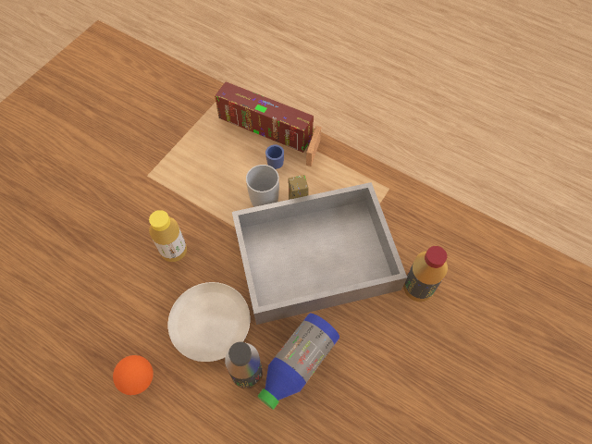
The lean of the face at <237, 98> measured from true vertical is 89°.
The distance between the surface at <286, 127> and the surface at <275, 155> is 6 cm.
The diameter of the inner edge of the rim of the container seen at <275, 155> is 3 cm.
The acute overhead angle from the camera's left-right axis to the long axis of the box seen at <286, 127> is 27°.
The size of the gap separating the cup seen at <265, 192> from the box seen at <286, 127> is 10 cm.
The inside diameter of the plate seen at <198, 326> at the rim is 13 cm.
